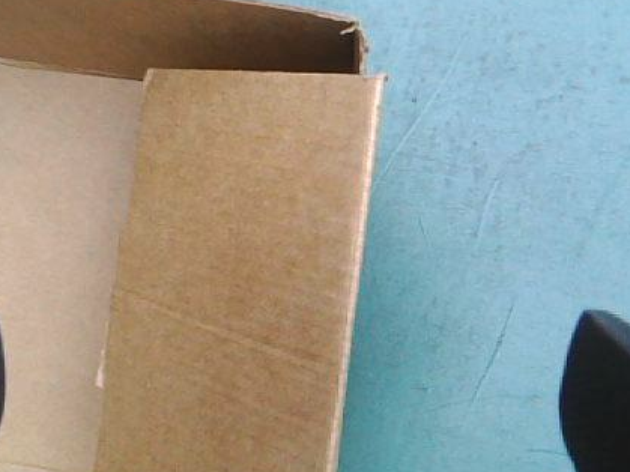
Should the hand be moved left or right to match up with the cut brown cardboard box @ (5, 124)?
Left.
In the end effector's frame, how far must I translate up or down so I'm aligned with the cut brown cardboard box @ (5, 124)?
Down: 1.1 in.
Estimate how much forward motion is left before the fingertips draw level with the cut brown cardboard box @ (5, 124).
8.5 in.
